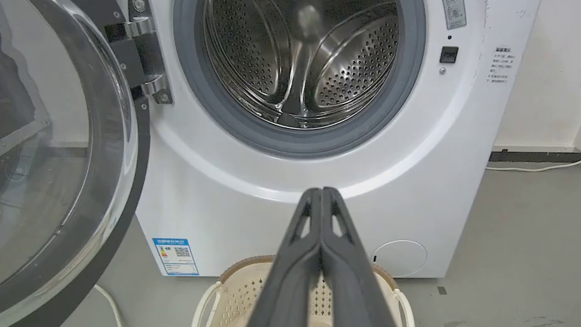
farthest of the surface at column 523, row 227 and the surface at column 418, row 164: surface at column 523, row 227
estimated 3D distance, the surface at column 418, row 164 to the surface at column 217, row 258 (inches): 16.6
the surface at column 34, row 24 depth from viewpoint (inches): 10.5
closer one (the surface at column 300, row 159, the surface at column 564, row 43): surface at column 300, row 159
